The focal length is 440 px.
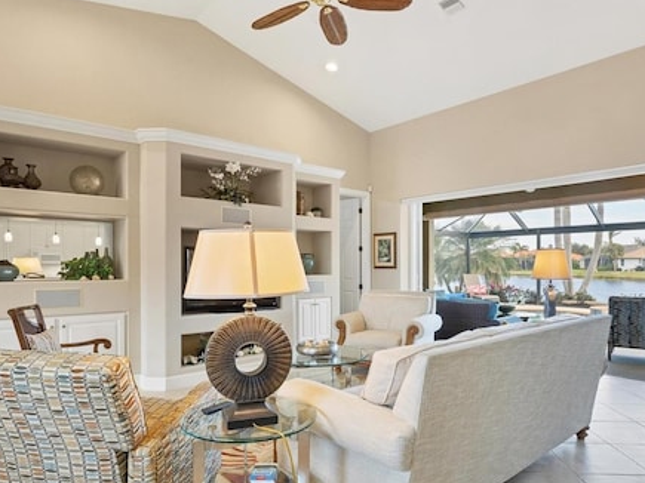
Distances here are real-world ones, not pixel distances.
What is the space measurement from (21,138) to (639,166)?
6.15 metres

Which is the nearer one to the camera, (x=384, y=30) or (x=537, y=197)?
(x=384, y=30)

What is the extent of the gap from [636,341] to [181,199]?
5.80 meters

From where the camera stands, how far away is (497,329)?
2337 millimetres

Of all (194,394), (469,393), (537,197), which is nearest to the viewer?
(469,393)

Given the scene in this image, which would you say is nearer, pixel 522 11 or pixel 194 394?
pixel 194 394

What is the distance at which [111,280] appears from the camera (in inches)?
179

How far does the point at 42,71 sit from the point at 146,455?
4.34 meters

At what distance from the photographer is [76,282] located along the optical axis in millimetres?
4345

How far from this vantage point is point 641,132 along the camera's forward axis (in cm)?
460

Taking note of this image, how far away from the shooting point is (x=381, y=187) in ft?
24.0

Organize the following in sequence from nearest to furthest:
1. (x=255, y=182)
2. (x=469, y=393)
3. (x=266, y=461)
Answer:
(x=469, y=393) < (x=266, y=461) < (x=255, y=182)

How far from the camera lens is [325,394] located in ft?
6.73

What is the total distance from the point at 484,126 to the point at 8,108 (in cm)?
527

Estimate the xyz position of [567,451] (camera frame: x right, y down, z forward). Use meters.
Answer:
(1.67, 1.43, 2.91)

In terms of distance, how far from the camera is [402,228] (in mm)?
7038

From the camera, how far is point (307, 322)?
5.83 m

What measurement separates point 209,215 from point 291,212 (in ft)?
3.57

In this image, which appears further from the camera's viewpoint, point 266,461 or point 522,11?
point 522,11

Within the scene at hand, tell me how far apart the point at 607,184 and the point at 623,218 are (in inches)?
81.6

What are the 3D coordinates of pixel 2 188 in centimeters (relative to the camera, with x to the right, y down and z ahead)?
(-285, -46, 402)

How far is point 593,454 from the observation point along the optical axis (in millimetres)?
2845

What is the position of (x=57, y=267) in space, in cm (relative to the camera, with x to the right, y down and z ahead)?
(-268, 27, 450)
